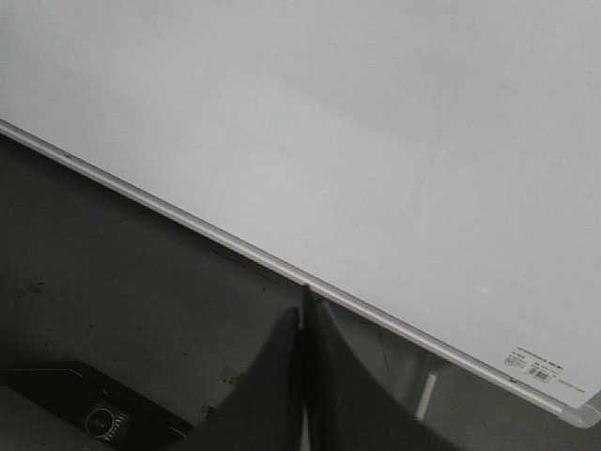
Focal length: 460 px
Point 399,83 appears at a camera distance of 0.353 m.
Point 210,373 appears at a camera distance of 0.988 m.
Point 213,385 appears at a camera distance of 0.980 m.
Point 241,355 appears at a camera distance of 1.012 m.
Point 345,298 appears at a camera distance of 0.469 m.
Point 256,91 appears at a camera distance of 0.396 m.
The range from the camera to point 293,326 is 0.100 m.
